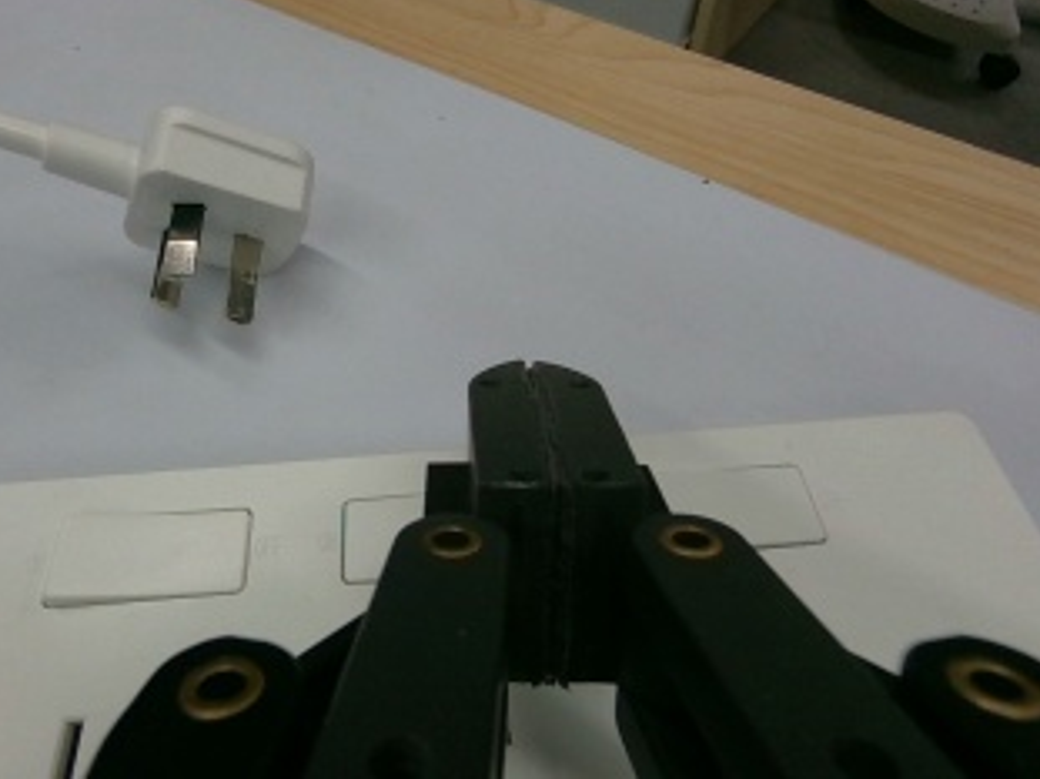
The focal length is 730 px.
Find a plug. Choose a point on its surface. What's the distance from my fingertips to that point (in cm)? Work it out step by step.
Where the fingertips would meet: at (524, 419), depth ≈ 11.2 cm
Plug: at (219, 192), depth ≈ 14.8 cm
Ahead = object depth − fingertip depth = 14.8 − 11.2 = 3.6 cm
Right of the fingertips ≈ -5.9 cm
Down from the fingertips ≈ -4.4 cm
Distance = √(ahead² + right² + down²) = √(3.6² + (-5.9)² + (-4.4)²) = 8.2 cm
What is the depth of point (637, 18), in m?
1.29
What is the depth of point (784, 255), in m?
0.18
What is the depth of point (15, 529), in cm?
11.2
